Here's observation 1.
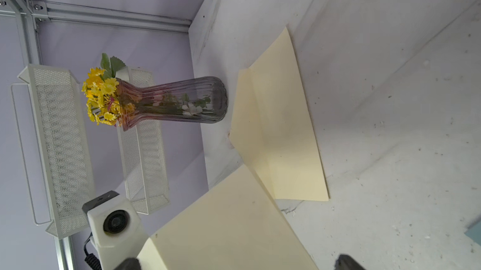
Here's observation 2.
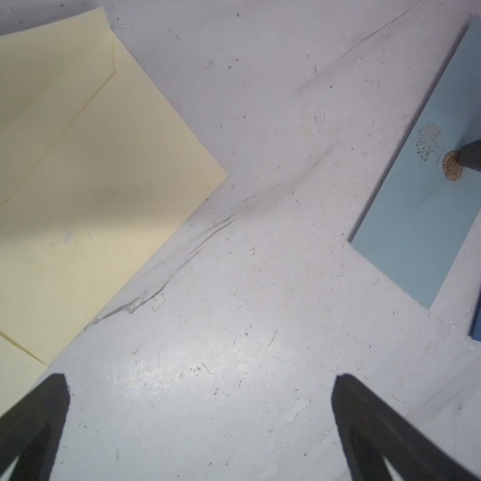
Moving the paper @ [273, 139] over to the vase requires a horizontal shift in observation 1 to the left.
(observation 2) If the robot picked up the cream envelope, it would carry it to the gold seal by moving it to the right in the frame.
